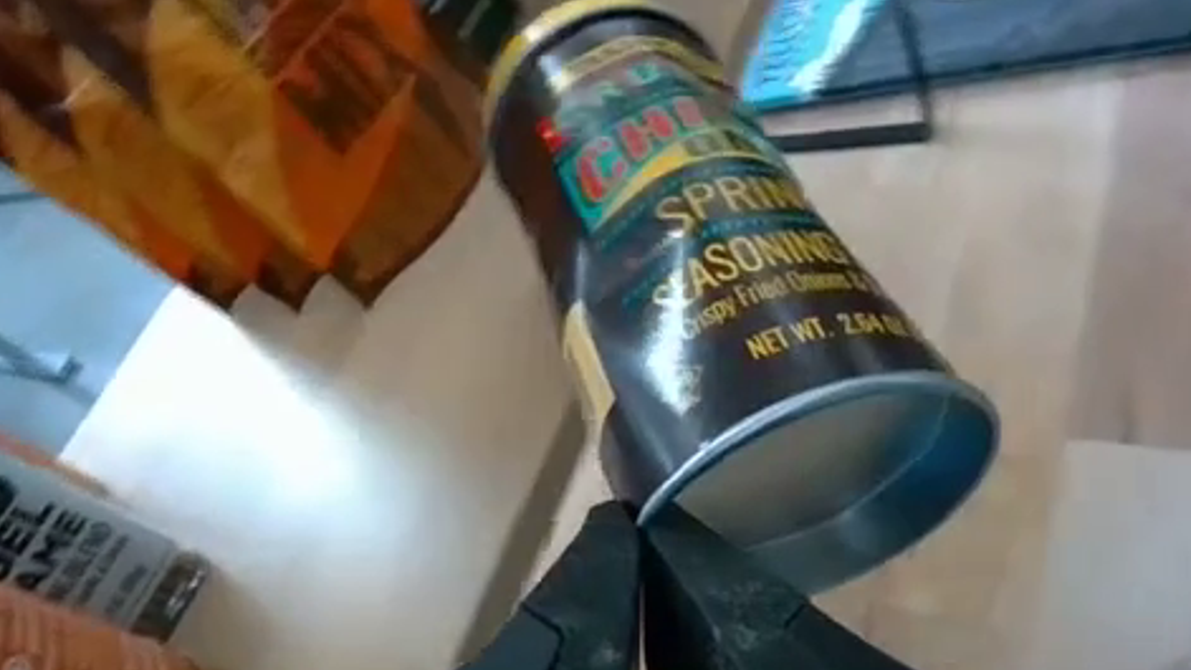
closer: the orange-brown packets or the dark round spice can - The dark round spice can.
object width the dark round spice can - 4.1 cm.
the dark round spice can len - 10.8 cm.
